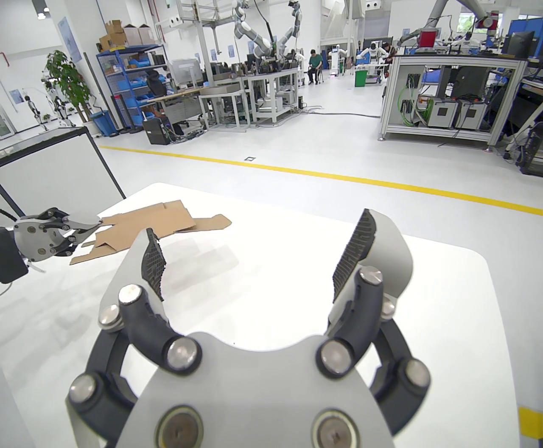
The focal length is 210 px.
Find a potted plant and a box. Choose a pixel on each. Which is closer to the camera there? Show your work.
Potted plant: at (61, 69), depth ≈ 351.0 cm
Box: at (132, 33), depth ≈ 388.5 cm
Depths: 351.0 < 388.5
Closer to the camera: potted plant
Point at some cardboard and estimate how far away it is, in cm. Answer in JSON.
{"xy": [168, 218], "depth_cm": 37.0}
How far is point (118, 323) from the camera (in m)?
0.07
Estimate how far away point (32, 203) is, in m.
0.72
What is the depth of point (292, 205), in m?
1.68
